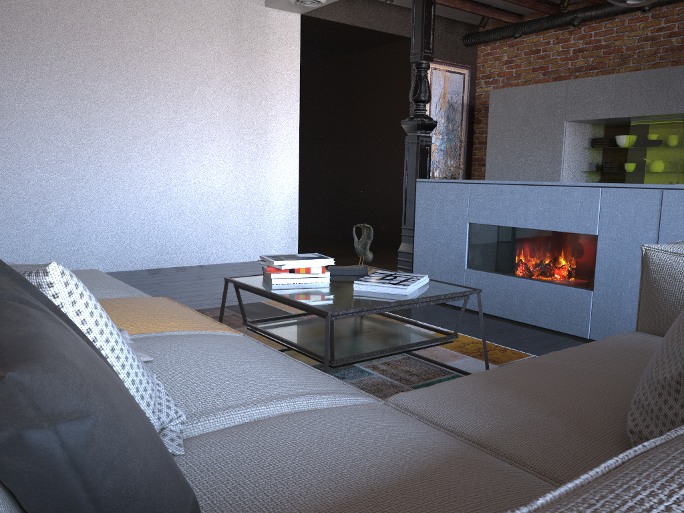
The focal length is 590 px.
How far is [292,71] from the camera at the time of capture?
19.2ft

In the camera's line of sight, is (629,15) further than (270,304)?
Yes

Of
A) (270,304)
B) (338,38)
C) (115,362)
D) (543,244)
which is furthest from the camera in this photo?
(338,38)

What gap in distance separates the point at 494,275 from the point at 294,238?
9.40 feet

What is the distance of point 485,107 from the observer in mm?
7331

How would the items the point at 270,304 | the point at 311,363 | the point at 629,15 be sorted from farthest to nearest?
the point at 629,15
the point at 270,304
the point at 311,363

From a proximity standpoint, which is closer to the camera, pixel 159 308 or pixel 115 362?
pixel 115 362

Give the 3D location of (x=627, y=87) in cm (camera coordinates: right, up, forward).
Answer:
(251, 152, 521)

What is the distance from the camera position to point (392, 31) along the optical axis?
6531 mm

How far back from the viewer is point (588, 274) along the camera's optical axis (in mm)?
3163

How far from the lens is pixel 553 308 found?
10.9 feet

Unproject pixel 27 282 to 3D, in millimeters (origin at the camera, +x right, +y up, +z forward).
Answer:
(-400, -29, 754)

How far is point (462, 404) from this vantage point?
1.24 metres

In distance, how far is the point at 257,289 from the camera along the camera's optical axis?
2.29 meters

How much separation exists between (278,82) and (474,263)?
3.02m

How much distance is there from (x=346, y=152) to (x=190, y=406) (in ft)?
22.8

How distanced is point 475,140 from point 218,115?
3509 millimetres

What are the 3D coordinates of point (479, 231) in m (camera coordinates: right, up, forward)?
(0.87, 0.18, 3.73)

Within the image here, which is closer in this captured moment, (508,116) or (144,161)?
(144,161)

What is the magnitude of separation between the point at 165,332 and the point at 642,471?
1416 millimetres

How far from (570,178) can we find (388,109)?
234 centimetres

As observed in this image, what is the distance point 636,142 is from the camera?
217 inches

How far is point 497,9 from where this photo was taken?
21.5ft
